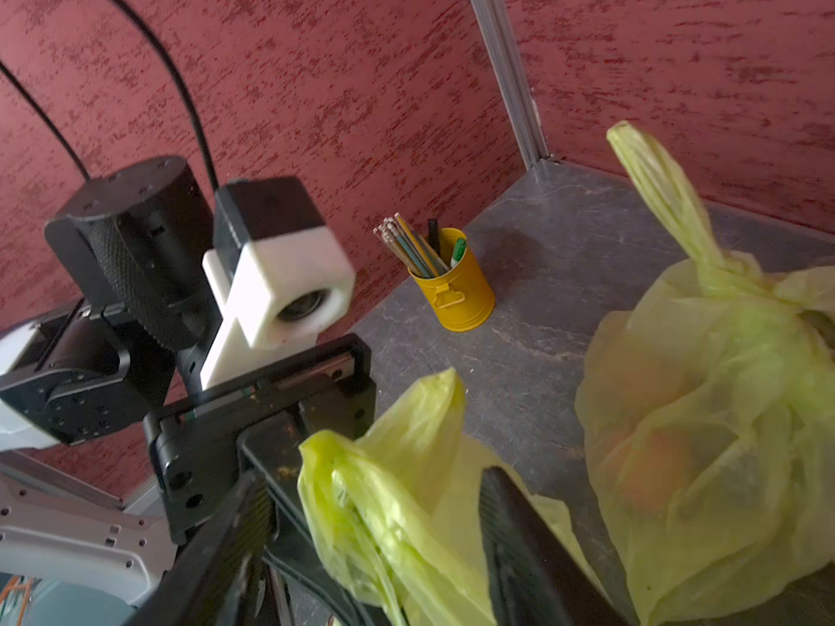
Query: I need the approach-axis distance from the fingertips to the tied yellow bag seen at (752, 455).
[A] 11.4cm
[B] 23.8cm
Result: [A]
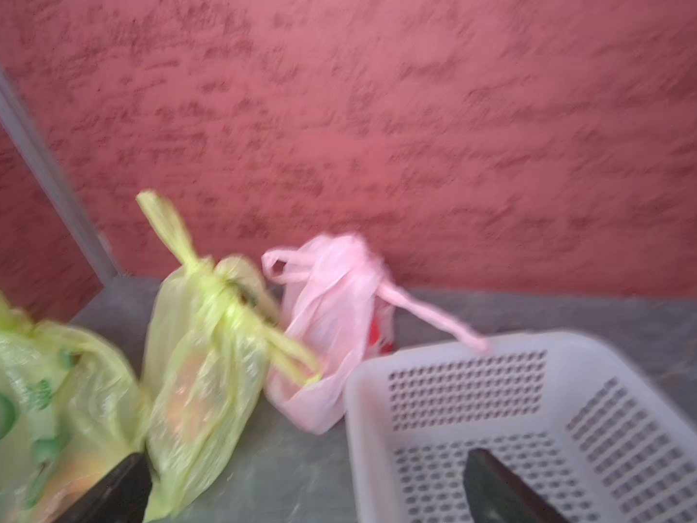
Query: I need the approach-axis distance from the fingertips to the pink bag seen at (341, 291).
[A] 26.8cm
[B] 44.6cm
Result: [A]
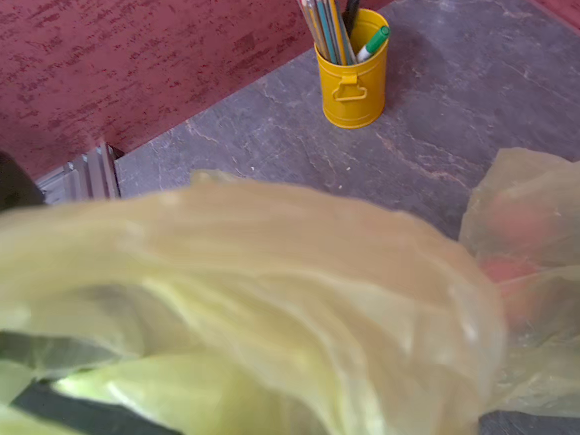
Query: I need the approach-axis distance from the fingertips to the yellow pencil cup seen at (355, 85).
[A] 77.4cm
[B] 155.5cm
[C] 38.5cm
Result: [C]
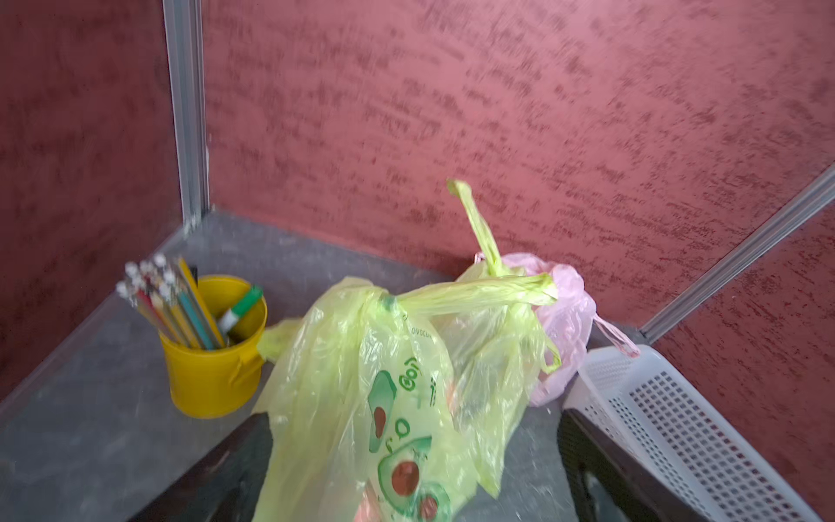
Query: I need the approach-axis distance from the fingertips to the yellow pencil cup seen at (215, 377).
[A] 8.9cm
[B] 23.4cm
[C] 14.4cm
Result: [C]
